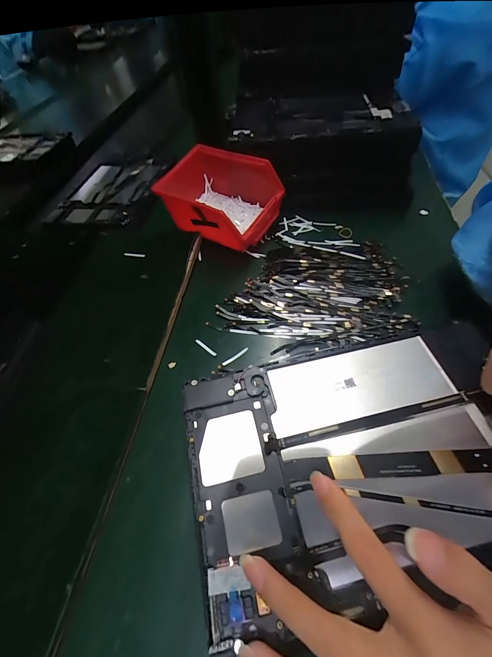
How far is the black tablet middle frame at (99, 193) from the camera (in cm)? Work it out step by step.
Opposite edges: (44, 222), (170, 165)
Real size ≈ 24.1 cm
Size in pixels = √((170 − 44)² + (222 − 165)²) = 138 px
Focal length ≈ 280 px
Depth = focal length × real size / size in pixels = 280 × 24.1 / 138 = 48.9 cm
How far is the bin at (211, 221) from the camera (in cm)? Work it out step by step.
Opposite edges: (167, 173), (278, 215)
Real size ≈ 16.1 cm
Size in pixels = √((278 − 167)² + (215 − 173)²) = 119 px
Depth = focal length × real size / size in pixels = 280 × 16.1 / 119 = 37.9 cm
